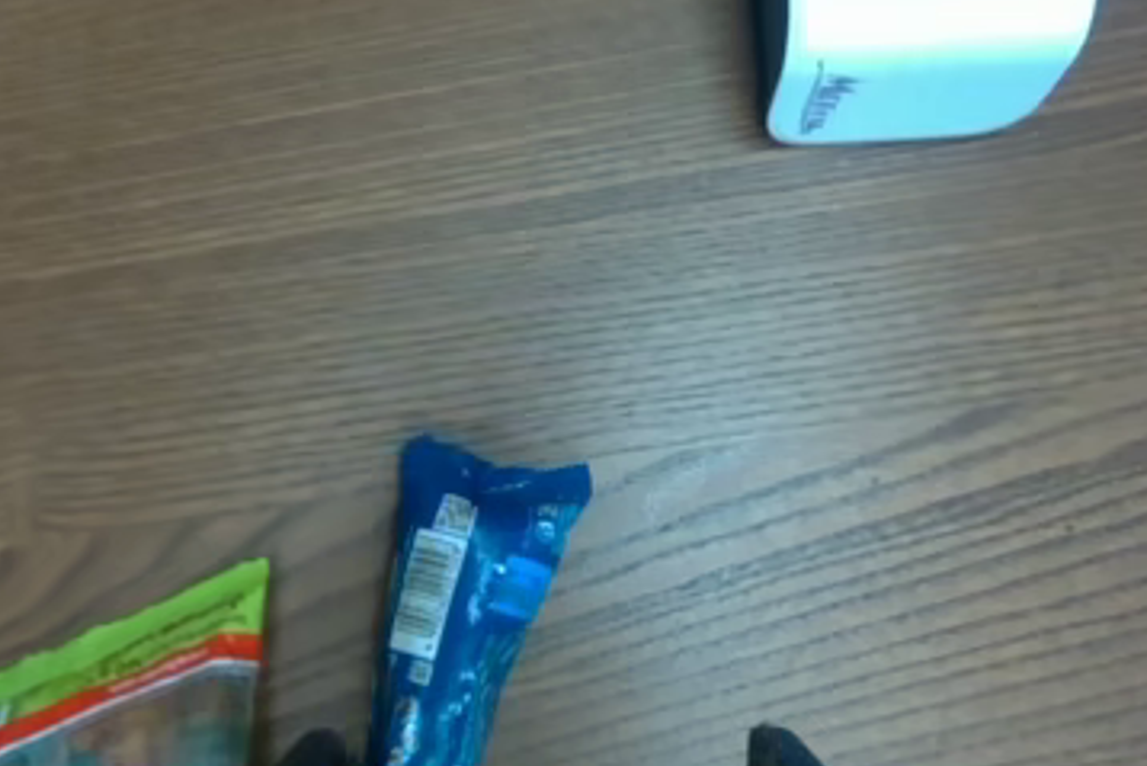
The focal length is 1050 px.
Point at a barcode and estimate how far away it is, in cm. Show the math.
Pixel: (437, 549)
Edge pixels: (408, 650), (441, 536)
Size in pixels = sqrt((441 - 408)**2 + (650 - 536)**2) = 119 px
True size ~ 3.4 cm
Distance = focal length * true size / size in pixels = 1050 * 3.4 / 119 = 30.0 cm
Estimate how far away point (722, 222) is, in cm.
35.3
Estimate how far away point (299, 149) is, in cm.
36.0
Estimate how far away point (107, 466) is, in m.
0.348
